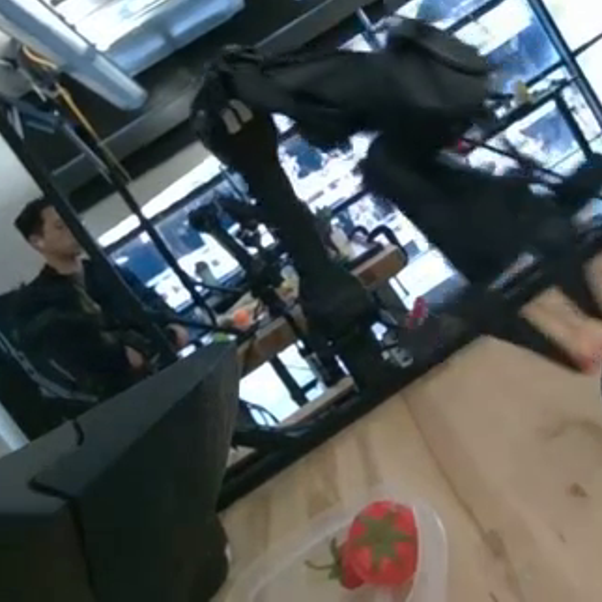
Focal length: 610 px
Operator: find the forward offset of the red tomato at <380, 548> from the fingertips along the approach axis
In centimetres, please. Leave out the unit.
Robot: 21.6
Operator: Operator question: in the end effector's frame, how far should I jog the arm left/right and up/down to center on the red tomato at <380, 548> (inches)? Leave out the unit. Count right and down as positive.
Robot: [-0.5, 10.4]
